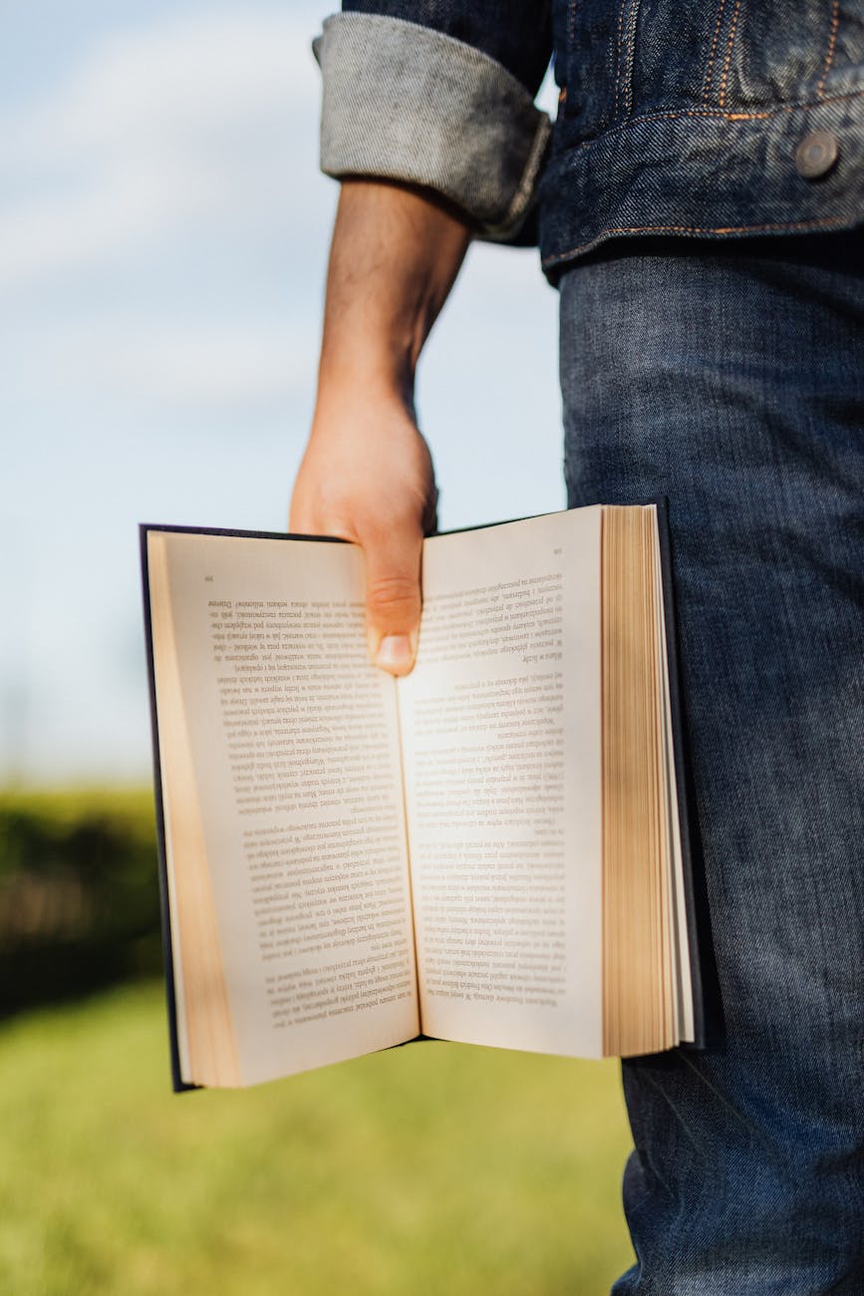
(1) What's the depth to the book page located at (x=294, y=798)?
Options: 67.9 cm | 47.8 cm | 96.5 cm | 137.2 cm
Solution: 67.9 cm
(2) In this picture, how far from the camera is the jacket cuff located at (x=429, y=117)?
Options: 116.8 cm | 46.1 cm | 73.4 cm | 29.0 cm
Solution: 73.4 cm
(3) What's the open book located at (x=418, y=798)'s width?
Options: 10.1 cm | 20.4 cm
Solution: 20.4 cm
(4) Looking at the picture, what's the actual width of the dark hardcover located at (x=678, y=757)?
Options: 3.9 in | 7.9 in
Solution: 7.9 in
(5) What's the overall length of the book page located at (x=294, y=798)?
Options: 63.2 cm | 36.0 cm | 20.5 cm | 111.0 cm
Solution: 20.5 cm
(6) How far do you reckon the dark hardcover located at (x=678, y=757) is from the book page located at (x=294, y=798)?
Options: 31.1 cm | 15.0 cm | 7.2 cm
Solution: 15.0 cm
